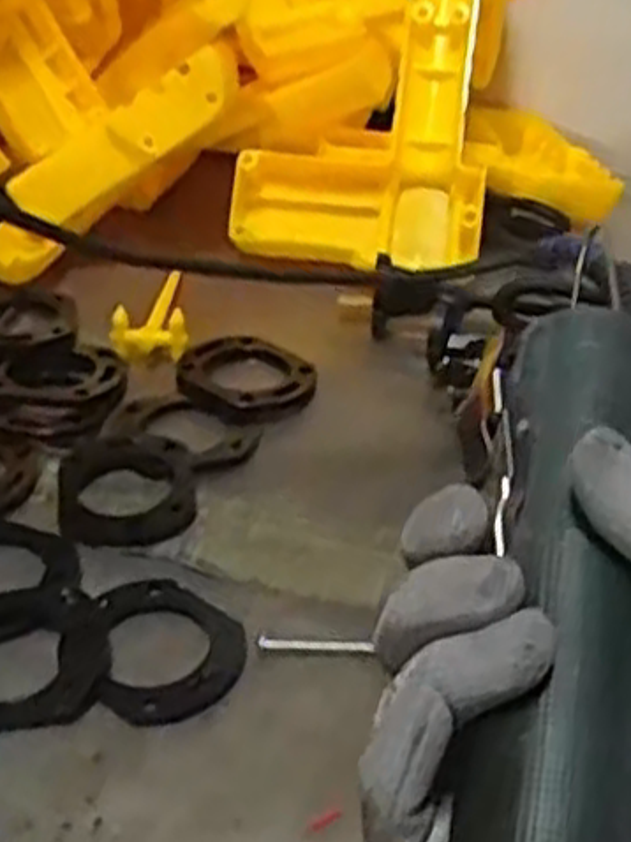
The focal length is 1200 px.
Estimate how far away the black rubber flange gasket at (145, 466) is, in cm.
45.0
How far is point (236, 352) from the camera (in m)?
0.507
